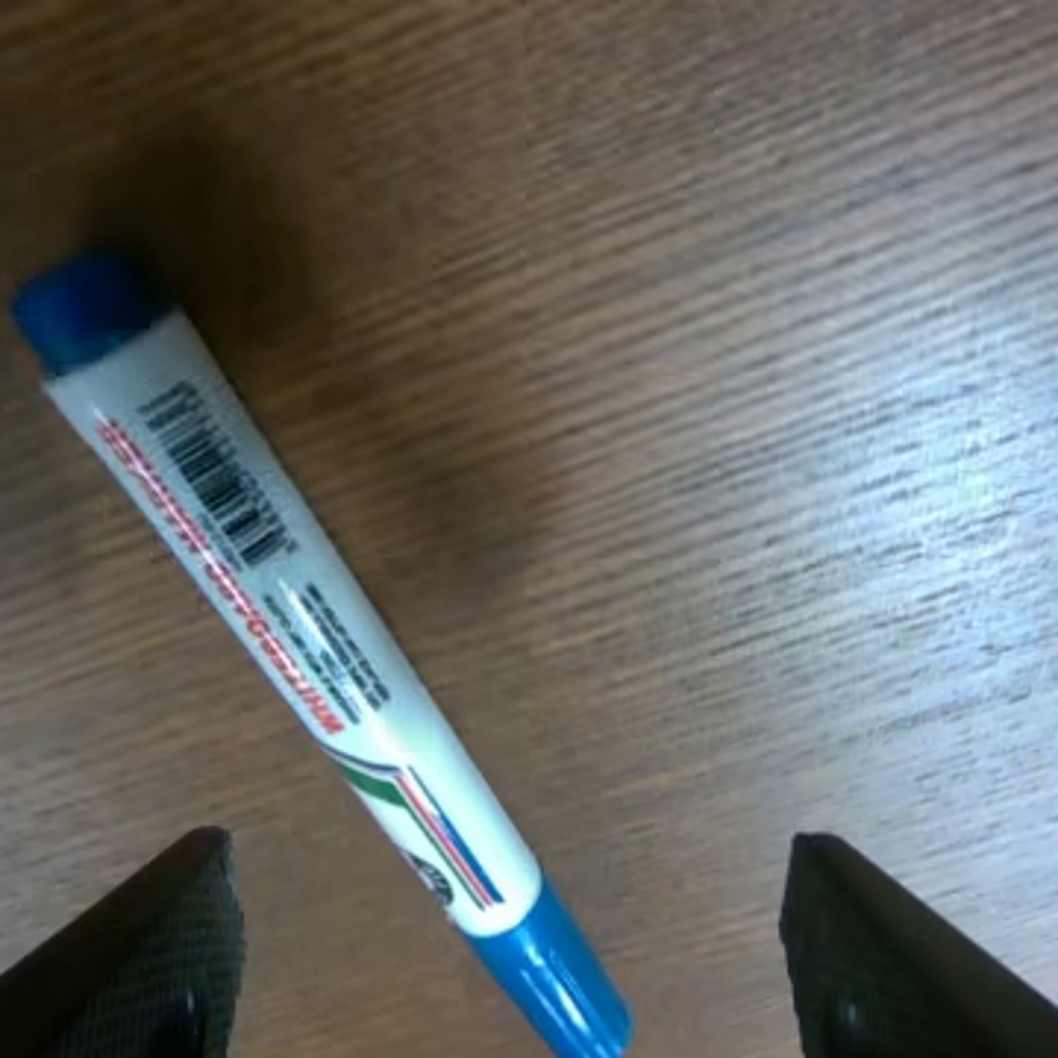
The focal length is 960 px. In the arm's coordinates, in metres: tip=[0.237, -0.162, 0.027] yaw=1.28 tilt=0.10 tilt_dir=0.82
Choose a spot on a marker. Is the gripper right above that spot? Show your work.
Marker: at (136, 386)
Where the gripper would land: (494, 656)
Error right in the image ≈ -0.036 m
Error up in the image ≈ 0.043 m
Image right, in the arm's axes = (cos(yaw), sin(yaw)) = (cos(1.28), sin(1.28)) = (0.287, 0.958)
Image up, in the arm's axes = (-sin(yaw), cos(yaw)) = (-0.958, 0.287)
Move = error right × image right + error up × image up = -0.036 × (0.287, 0.958) + 0.043 × (-0.958, 0.287) = (-0.052, -0.022) m
New position = tip + move = (0.237, -0.162) + (-0.052, -0.022) = (0.185, -0.184) m
Distance to move = √((-0.052)² + (-0.022)²) = 0.056 m
Lined up (within 0.02 m)? 0.056 ≥ 0.02, so no
